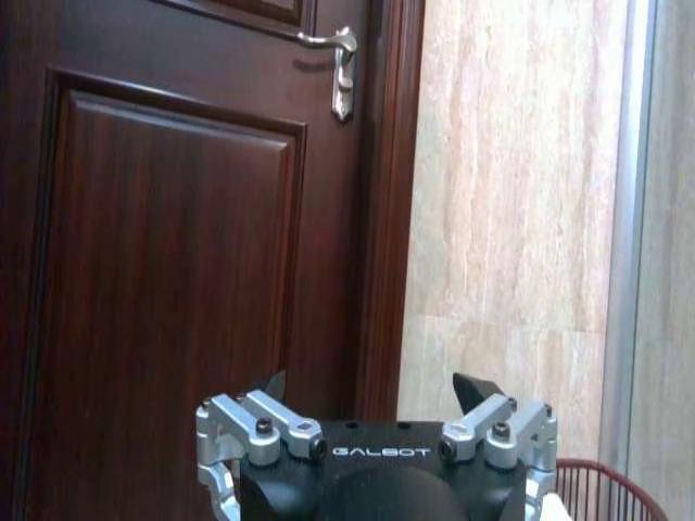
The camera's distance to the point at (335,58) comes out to 731 mm.
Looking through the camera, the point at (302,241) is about 712 mm away.
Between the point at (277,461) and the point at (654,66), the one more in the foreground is the point at (277,461).
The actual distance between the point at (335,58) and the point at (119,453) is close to 703 mm.
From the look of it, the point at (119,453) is 630 mm from the camera.
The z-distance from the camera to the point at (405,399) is 657 mm.
